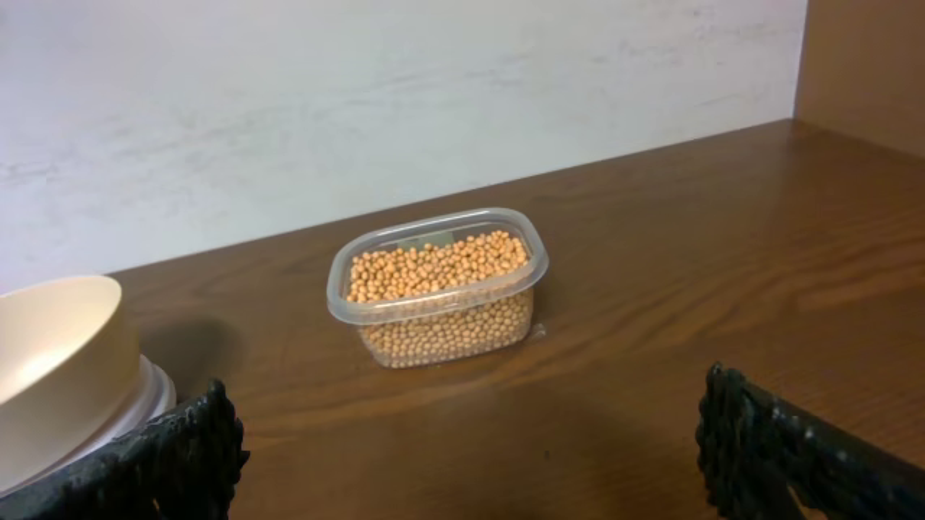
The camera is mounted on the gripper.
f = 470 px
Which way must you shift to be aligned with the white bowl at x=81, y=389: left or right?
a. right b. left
b
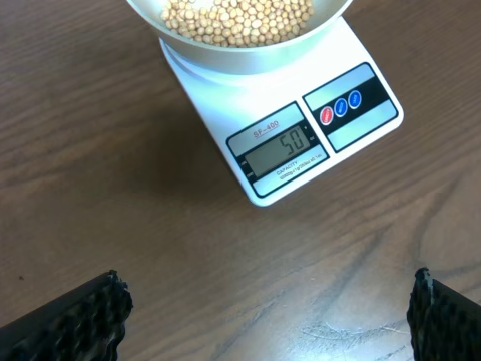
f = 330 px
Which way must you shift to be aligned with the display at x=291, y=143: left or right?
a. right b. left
a
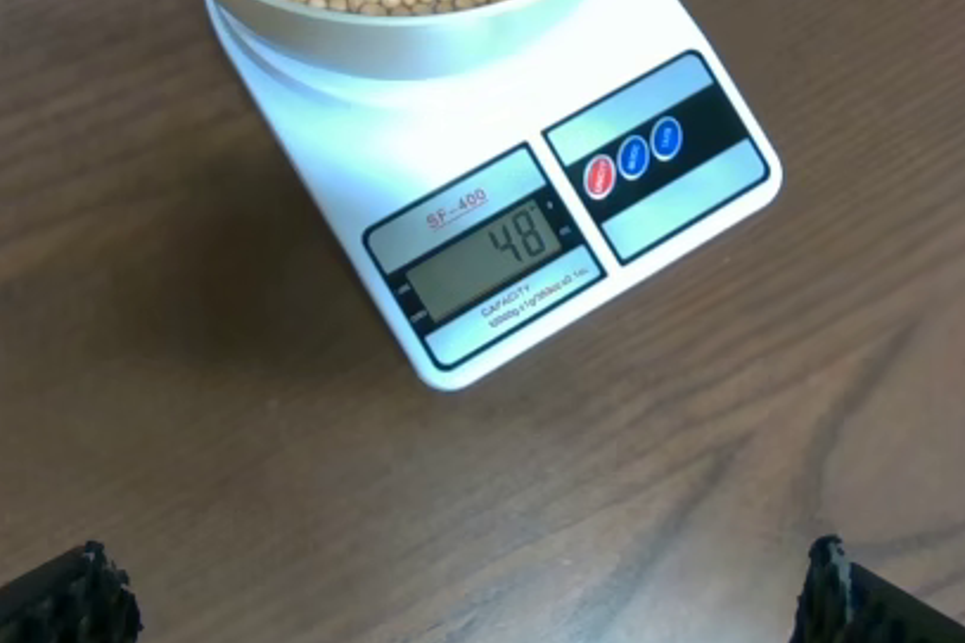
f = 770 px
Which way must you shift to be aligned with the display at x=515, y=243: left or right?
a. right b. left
a
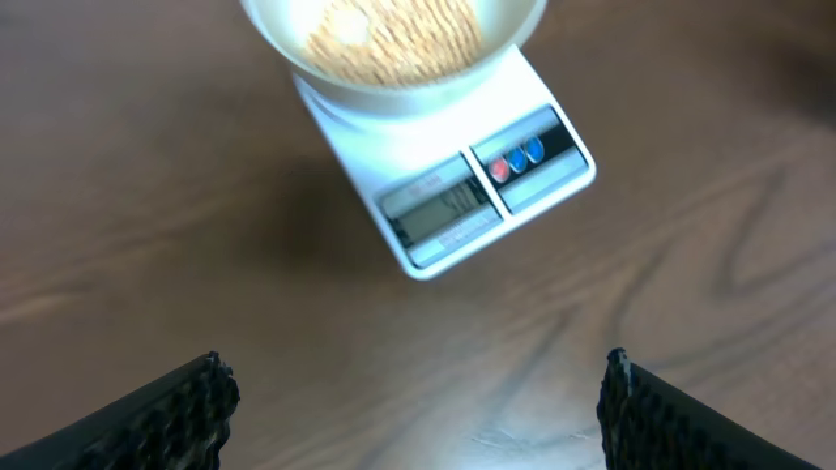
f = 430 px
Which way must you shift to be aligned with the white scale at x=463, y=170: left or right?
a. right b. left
a
